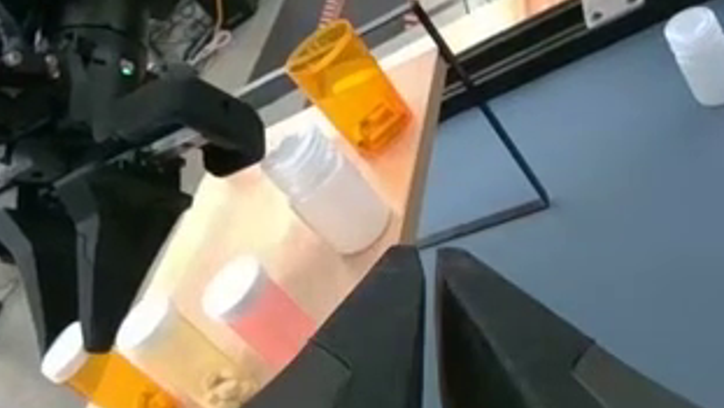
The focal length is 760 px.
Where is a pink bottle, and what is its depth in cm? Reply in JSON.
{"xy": [247, 301], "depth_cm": 27.4}
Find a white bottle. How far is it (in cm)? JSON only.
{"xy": [708, 54], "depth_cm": 48.0}
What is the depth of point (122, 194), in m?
0.333
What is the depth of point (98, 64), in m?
0.366
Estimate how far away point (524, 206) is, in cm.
53.9
